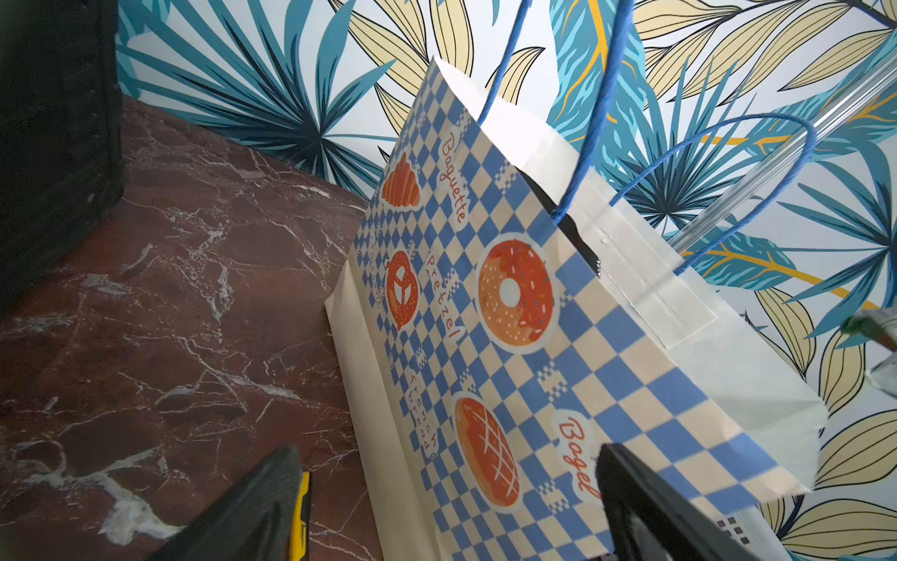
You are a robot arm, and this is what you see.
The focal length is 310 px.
Measured from the fingertips, the bag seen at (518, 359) is 2.3 inches away.
